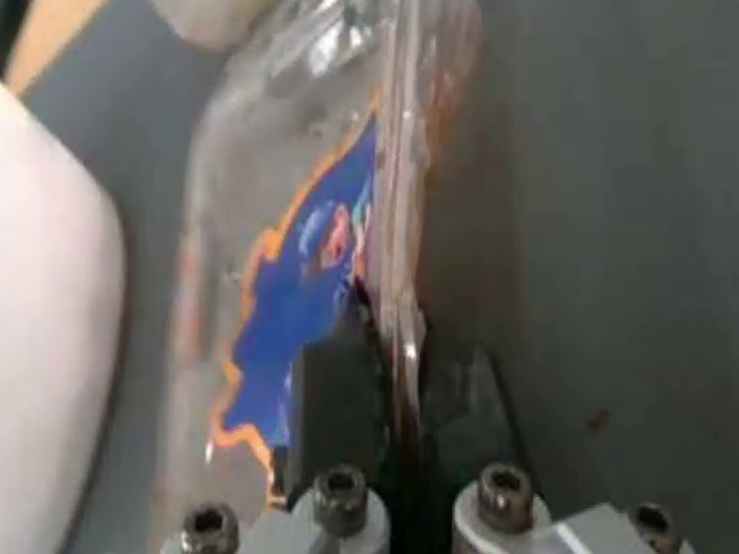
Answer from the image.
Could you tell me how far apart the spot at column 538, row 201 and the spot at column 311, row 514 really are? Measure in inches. 3.7
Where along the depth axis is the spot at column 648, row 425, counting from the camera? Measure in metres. 0.131
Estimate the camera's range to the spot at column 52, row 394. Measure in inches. 9.1
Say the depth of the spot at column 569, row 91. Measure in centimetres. 16.8
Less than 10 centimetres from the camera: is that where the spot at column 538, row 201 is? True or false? False.
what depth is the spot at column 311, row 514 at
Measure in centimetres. 9.2
